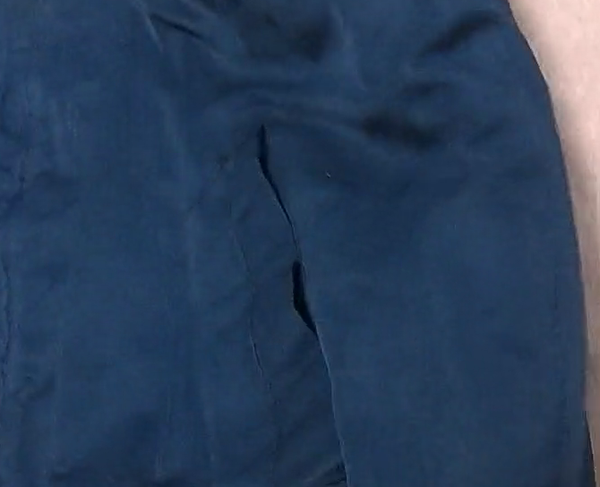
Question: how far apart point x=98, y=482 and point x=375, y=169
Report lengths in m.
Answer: 0.143 meters

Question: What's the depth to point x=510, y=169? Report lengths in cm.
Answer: 17.0 centimeters

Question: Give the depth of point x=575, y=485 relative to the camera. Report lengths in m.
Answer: 0.125 meters

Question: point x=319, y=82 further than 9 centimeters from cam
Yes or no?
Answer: yes

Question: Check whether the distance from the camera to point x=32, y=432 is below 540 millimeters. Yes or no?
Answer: yes

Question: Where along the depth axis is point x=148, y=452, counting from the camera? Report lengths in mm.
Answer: 214 millimeters

